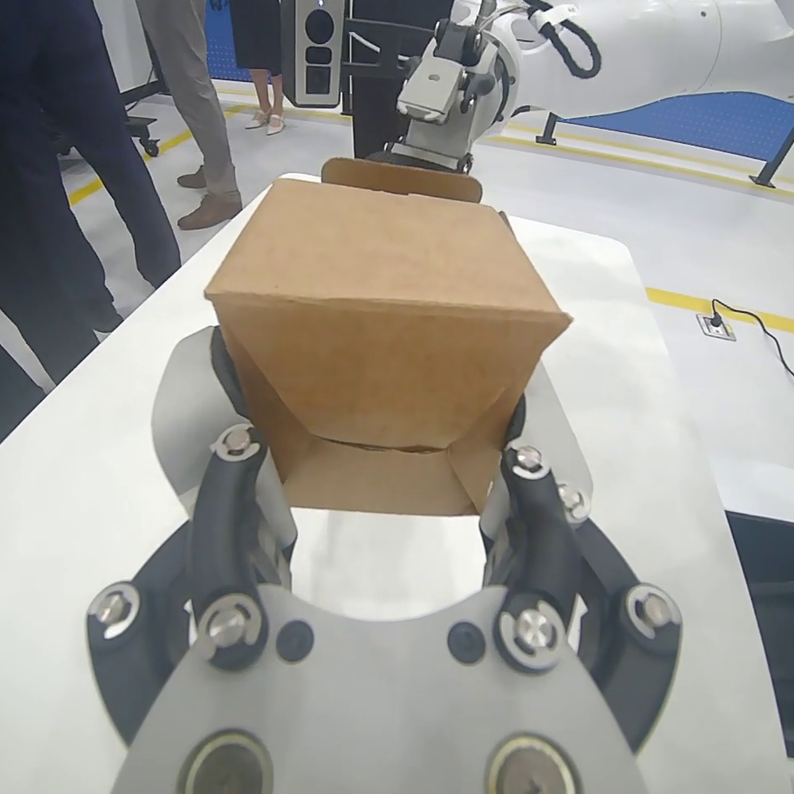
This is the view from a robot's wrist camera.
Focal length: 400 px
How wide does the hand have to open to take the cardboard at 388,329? approximately 3 in
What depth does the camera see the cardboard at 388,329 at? approximately 3 in
